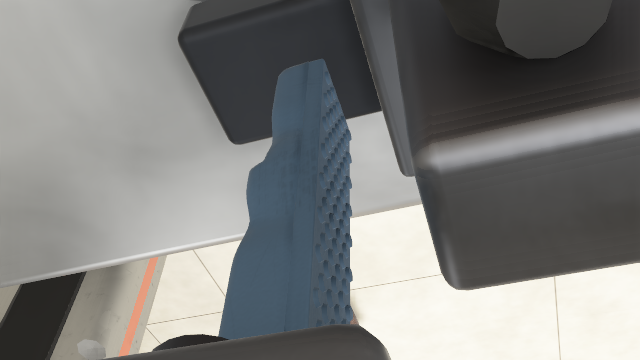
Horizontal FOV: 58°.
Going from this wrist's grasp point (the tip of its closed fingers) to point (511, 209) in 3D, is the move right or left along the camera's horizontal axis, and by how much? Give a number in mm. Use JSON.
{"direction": "right", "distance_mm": 17}

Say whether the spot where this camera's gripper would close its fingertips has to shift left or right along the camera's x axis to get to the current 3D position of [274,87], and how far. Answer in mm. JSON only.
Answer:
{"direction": "left", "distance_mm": 19}

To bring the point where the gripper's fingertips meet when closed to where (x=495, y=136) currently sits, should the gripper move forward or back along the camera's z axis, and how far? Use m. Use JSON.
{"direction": "back", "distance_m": 0.075}

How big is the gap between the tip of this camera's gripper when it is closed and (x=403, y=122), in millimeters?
24

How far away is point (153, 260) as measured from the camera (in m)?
0.88

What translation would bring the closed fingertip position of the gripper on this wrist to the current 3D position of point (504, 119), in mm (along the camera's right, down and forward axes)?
(15, 14, -74)

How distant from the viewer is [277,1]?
163mm

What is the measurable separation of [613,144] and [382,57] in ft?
0.28

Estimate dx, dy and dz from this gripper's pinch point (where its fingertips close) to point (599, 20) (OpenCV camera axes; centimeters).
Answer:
(2.5, 0.3, -7.4)

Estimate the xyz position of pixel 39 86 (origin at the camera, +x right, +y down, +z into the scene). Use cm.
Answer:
(-10.0, -3.3, 20.5)

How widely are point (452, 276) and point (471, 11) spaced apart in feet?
0.11

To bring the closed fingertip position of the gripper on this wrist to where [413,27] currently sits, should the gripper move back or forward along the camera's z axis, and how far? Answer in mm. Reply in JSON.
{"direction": "back", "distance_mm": 54}

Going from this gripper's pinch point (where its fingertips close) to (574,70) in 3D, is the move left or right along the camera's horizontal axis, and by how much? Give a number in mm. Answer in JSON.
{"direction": "right", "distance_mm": 23}

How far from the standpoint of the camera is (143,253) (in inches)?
10.41

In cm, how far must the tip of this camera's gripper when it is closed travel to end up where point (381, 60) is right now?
1.4

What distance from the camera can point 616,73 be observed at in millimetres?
61

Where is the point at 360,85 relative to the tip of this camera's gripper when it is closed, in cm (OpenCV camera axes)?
(0.8, -0.9, 4.2)

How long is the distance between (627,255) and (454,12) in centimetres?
3.6

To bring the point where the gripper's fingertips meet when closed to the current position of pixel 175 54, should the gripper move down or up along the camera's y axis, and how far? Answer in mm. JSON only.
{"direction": "up", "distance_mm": 22}

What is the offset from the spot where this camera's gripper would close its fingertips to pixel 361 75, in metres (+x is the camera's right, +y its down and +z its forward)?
(0.008, -0.012, 0.040)
